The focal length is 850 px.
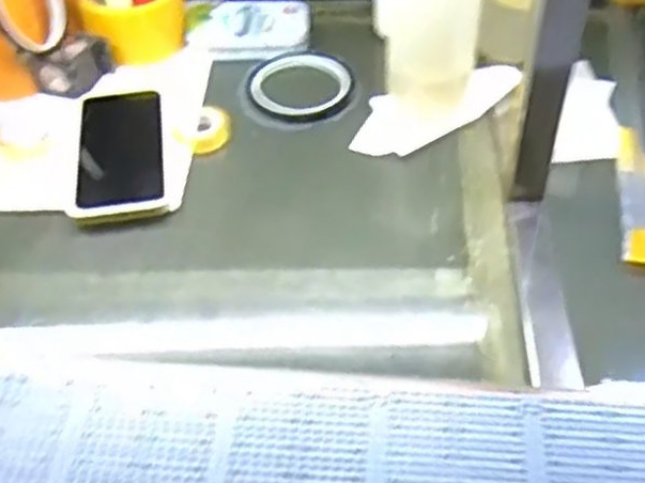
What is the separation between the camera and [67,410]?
0.538m

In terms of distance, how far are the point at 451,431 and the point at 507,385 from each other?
0.053m

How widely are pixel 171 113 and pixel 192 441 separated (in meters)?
0.313

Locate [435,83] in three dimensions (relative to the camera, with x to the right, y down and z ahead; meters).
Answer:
(0.094, -0.131, 0.709)

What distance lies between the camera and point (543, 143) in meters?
0.612

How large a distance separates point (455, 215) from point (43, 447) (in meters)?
0.333

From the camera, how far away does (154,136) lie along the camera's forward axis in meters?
0.703

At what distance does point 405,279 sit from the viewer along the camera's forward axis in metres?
0.612

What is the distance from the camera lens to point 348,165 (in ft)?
2.259

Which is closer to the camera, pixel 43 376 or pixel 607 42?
pixel 43 376

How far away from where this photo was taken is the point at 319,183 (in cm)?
67.5

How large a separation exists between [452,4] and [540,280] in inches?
8.94

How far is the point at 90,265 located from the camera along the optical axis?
0.635m

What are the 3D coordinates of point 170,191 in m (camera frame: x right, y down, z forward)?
(-0.118, -0.038, 0.665)

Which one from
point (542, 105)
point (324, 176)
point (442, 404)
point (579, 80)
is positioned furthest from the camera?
point (579, 80)

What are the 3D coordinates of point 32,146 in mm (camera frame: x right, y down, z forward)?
(-235, -77, 701)

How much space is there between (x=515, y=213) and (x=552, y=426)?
188 millimetres

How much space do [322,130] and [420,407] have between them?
27.5cm

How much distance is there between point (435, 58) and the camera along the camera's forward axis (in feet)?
2.275

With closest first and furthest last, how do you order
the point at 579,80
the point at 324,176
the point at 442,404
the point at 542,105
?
the point at 442,404 → the point at 542,105 → the point at 324,176 → the point at 579,80

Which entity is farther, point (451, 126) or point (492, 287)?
point (451, 126)

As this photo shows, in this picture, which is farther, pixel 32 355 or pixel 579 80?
pixel 579 80

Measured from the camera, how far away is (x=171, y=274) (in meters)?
0.621
